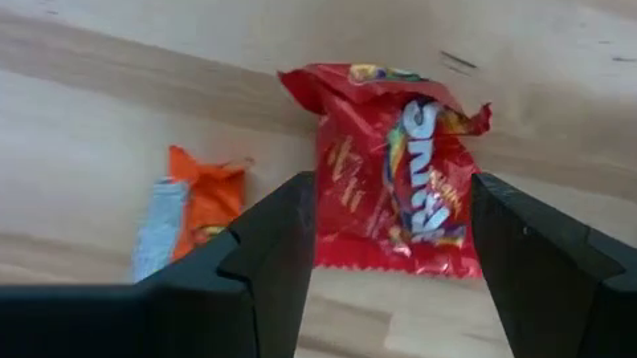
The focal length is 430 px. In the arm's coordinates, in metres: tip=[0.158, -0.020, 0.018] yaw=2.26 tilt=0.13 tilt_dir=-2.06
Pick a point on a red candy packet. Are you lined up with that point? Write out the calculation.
Red candy packet: pixel (399, 199)
Where the gripper would land: (404, 182)
Offset right in the image ≈ -0.001 m
Offset up in the image ≈ -0.006 m
Image right, in the arm's axes = (cos(yaw), sin(yaw)) = (cos(2.26), sin(2.26)) = (-0.636, 0.772)
Image up, in the arm's axes = (-sin(yaw), cos(yaw)) = (-0.772, -0.636)
Move = offset right * image right + offset up * image up = -0.001 * (-0.636, 0.772) + (-0.006) * (-0.772, -0.636) = (0.005, 0.003) m
Target = tip + move = (0.158, -0.020) + (0.005, 0.003) = (0.163, -0.017) m
Length of the move = sqrt(0.005^2 + 0.003^2) = 0.006 m
Lined up (within 0.02 m)? 0.006 < 0.02, so yes
